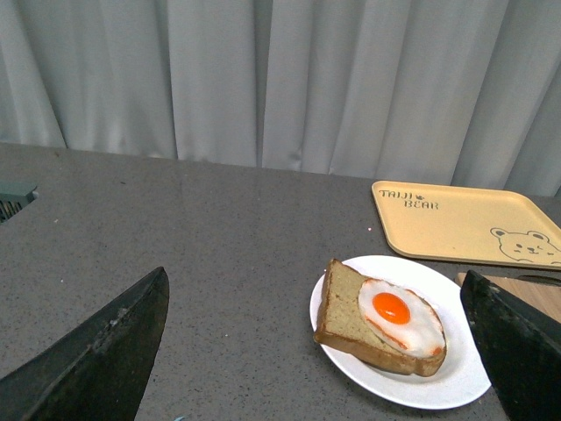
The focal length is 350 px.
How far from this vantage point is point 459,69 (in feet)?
1.952

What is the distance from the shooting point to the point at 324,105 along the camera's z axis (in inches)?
26.32

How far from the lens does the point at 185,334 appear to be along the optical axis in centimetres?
38.6

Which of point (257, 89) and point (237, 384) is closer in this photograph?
point (237, 384)

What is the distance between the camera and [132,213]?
585 millimetres

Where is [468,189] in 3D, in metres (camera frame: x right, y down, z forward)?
(0.382, -0.052, 0.705)

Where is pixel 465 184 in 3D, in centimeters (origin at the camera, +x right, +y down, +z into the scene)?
(39.2, -6.5, 73.6)

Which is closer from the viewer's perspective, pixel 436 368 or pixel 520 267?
pixel 436 368

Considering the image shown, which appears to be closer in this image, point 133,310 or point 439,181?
point 133,310

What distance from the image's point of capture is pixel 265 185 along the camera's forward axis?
70.0 centimetres

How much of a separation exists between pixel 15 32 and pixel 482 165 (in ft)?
3.051

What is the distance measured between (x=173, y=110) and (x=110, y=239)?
1.033ft

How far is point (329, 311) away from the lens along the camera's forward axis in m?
0.353

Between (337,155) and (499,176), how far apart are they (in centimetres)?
33.1

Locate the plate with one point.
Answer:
(456, 378)

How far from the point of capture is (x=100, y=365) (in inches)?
2.64

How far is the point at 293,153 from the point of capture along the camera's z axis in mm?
725

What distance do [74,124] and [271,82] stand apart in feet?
1.497
